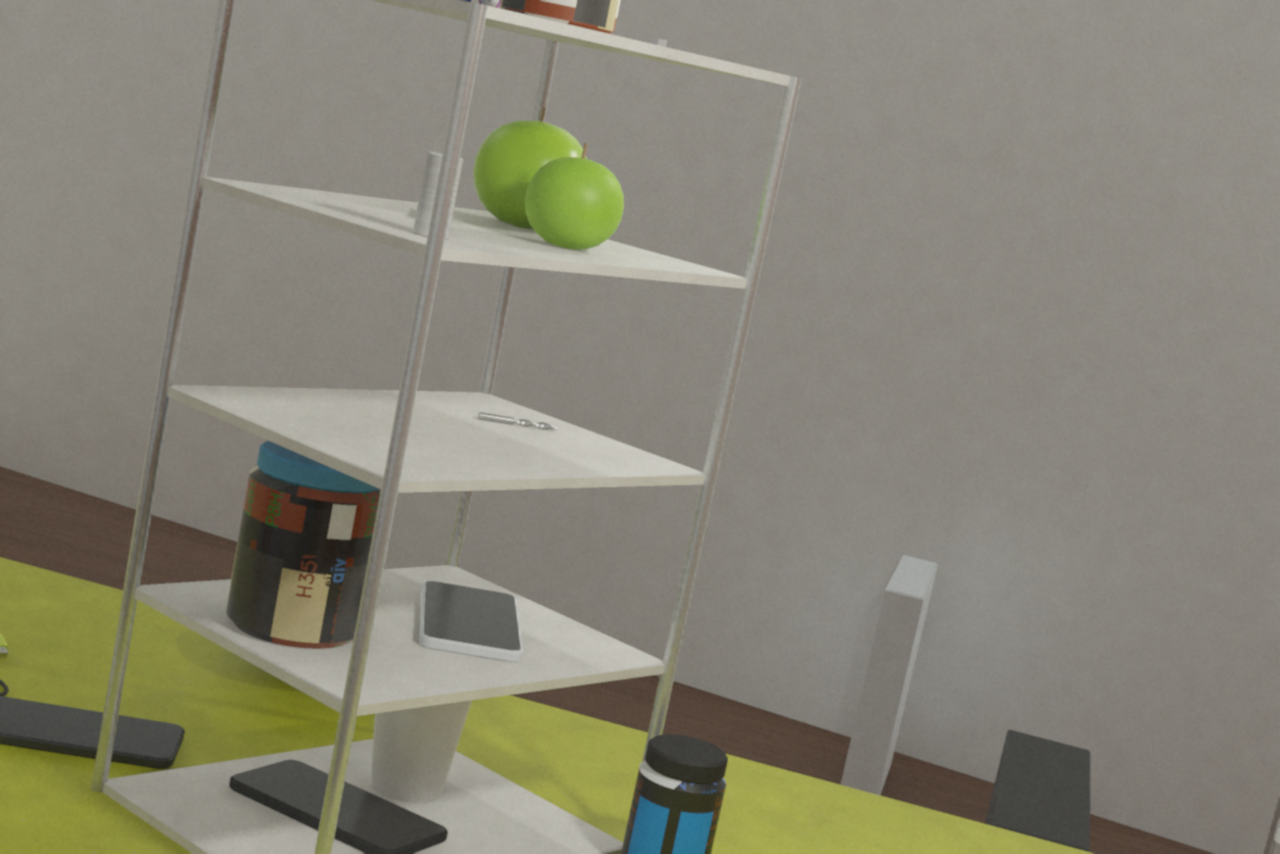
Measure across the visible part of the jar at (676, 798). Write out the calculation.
True size ~ 6.0 cm
Opposite edges: (634, 790), (720, 808)
Size in the image = sqrt((720 - 634)**2 + (808 - 790)**2) = 88 px
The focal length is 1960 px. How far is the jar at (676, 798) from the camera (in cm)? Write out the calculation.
Depth = focal length * true size / size in the image = 1960 * 6.0 / 88 = 133.6 cm
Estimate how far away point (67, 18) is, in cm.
519.4
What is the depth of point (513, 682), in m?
1.27
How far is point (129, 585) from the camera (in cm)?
130.3
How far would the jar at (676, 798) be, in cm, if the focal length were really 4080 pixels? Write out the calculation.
Depth = focal length * true size / size in the image = 4080 * 6.0 / 88 = 278.2 cm
